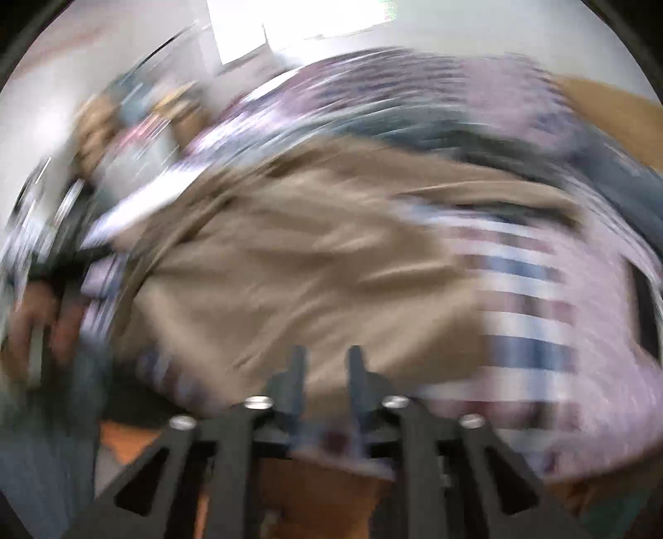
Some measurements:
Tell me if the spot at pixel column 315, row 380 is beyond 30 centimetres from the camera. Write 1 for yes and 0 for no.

0

